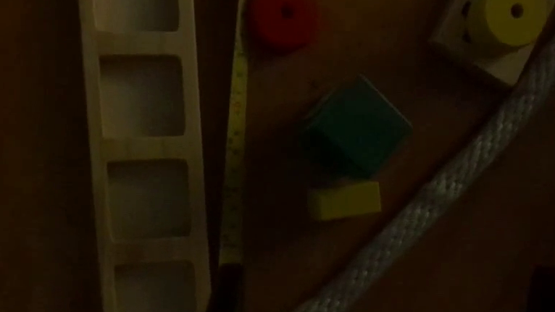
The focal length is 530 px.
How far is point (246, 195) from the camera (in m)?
0.286
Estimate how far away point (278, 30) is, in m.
0.274
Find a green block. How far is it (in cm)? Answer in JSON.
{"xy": [356, 132], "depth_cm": 23.1}
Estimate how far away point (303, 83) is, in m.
0.288
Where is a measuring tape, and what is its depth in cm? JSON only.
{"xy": [233, 179], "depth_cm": 28.1}
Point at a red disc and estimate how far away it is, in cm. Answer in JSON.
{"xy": [282, 1], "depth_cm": 27.4}
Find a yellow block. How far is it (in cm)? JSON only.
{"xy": [349, 200], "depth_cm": 26.8}
